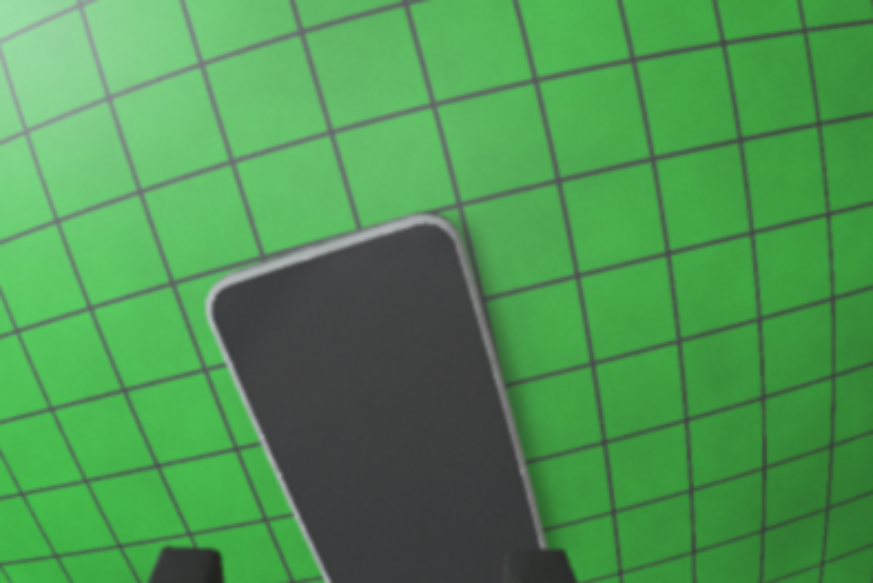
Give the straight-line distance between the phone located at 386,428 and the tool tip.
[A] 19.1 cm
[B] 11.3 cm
B
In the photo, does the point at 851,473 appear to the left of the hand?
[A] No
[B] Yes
A
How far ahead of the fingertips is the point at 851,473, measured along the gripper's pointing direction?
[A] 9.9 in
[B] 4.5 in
B
